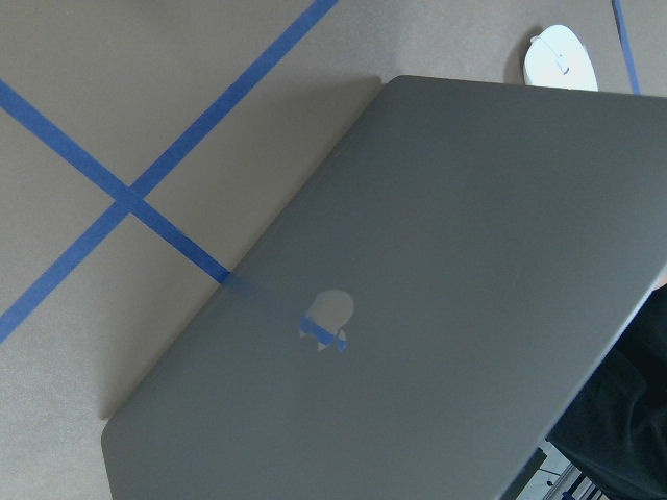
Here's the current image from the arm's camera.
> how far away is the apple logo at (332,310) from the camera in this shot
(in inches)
9.4 inches
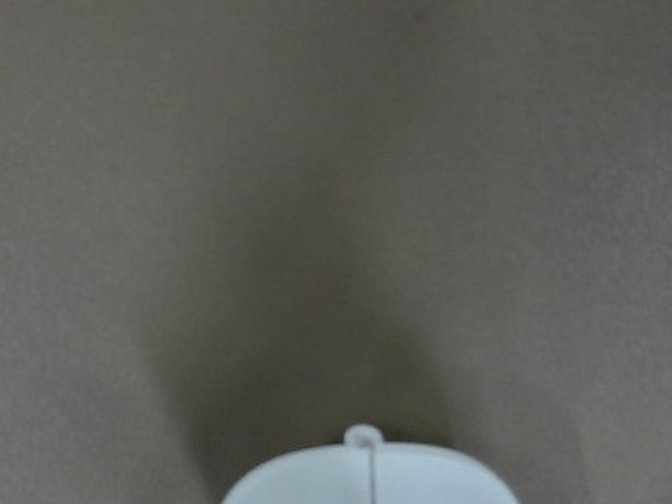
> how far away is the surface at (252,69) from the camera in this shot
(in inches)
4.1 inches
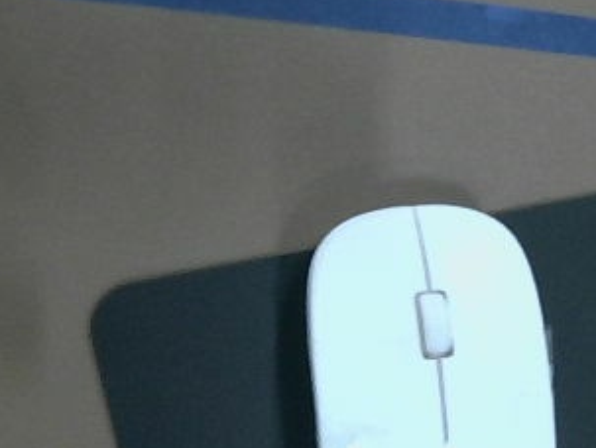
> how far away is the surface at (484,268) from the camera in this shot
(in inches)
8.1 inches
